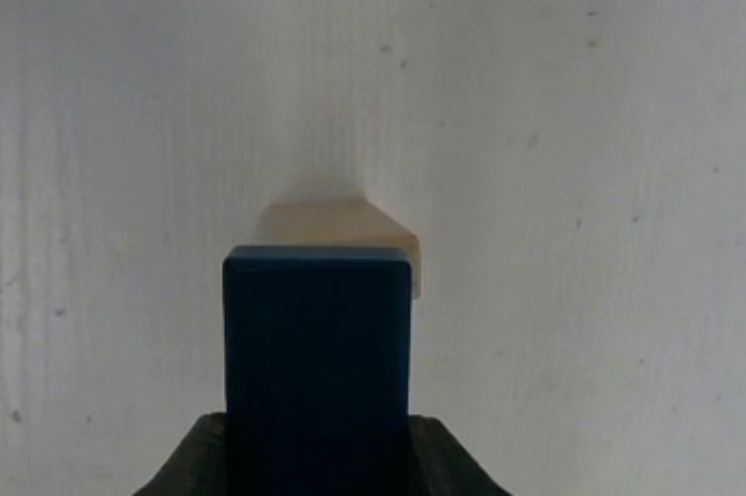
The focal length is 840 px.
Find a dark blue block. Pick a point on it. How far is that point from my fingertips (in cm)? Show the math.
Where the fingertips would meet: pixel (325, 414), depth ~ 14.9 cm
Dark blue block: pixel (317, 343), depth ~ 13.1 cm
Ahead = object depth - fingertip depth = 13.1 - 14.9 = -1.8 cm
Right of the fingertips ~ -0.1 cm
Down from the fingertips ~ -1.3 cm
Total distance = sqrt(ahead**2 + right**2 + down**2) = sqrt((-1.8)**2 + (-0.1)**2 + (-1.3)**2) = 2.2 cm
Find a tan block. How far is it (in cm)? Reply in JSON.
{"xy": [349, 221], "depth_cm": 21.8}
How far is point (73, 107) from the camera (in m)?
0.21
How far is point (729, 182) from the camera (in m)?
0.24
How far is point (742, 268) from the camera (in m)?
0.25
